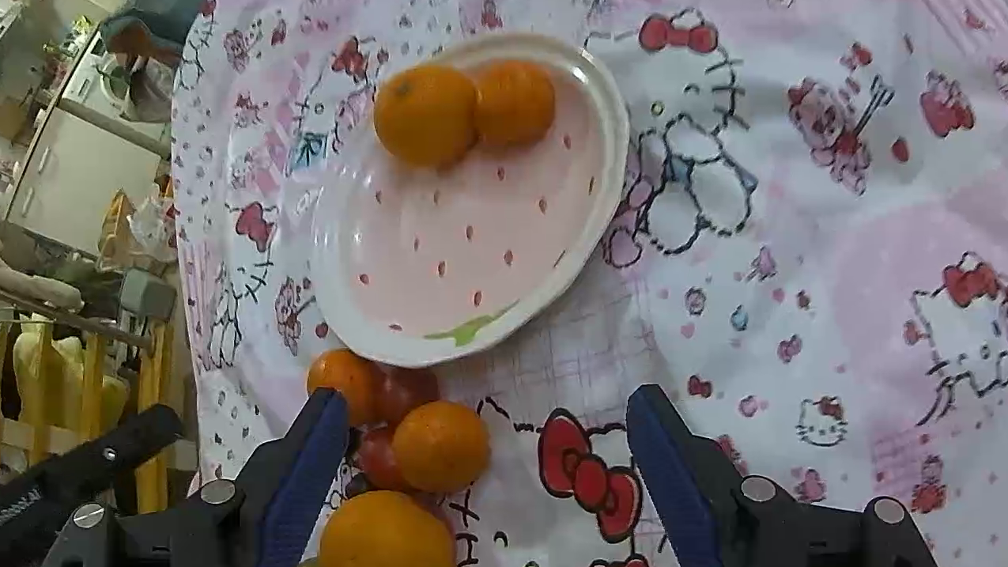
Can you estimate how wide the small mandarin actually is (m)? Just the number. 0.042
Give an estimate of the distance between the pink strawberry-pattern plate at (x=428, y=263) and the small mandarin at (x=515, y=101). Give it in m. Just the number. 0.099
